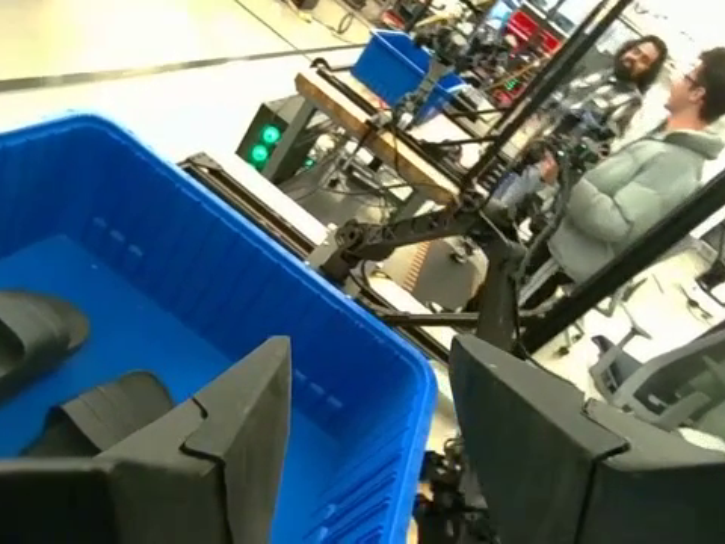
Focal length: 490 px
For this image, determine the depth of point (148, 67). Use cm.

294.1 cm

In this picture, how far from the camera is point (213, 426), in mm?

63 mm

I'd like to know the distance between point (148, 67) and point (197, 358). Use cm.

289.3 cm

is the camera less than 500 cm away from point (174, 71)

Yes

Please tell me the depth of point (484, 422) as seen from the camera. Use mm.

90 mm

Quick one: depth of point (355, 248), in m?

0.911 m

